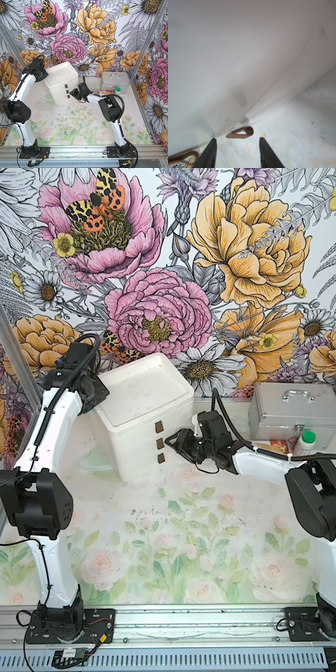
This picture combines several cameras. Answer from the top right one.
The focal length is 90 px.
Q1. Checking: how far is the point at column 214, row 141 from my camera right now? In metres, please. Round it. Tell me briefly.
A1. The point at column 214, row 141 has a depth from the camera of 0.08m.

Q2. Could you estimate how far the point at column 213, row 136 is from the camera? In metres, please. Round it. Tell me briefly.
A2. From the viewpoint of this photo, the point at column 213, row 136 is 0.10m away.

Q3. i need the depth for the point at column 331, row 136
In metres, please. Round it. Tell me briefly.
A3. The point at column 331, row 136 has a depth from the camera of 0.10m.

